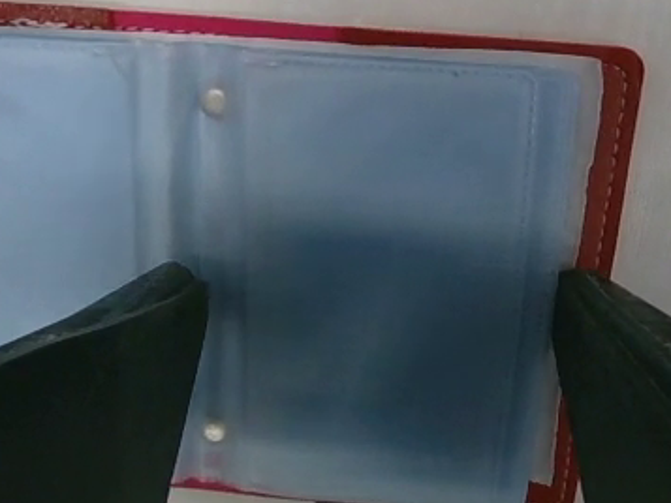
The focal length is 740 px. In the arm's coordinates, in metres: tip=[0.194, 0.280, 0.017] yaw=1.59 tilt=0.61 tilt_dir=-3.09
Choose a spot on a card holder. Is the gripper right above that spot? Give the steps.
Card holder: pixel (356, 256)
Where the gripper would land: (375, 284)
Offset right in the image ≈ -0.004 m
Offset up in the image ≈ 0.005 m
Image right, in the arm's axes = (cos(yaw), sin(yaw)) = (cos(1.59), sin(1.59)) = (-0.019, 1.000)
Image up, in the arm's axes = (-sin(yaw), cos(yaw)) = (-1.000, -0.019)
Move = offset right * image right + offset up * image up = -0.004 * (-0.019, 1.000) + 0.005 * (-1.000, -0.019) = (-0.005, -0.004) m
Goal = tip + move = (0.194, 0.280) + (-0.005, -0.004) = (0.189, 0.276) m
Distance to move = sqrt((-0.005)^2 + (-0.004)^2) = 0.006 m
Lined up (within 0.02 m)? 0.006 < 0.02, so yes
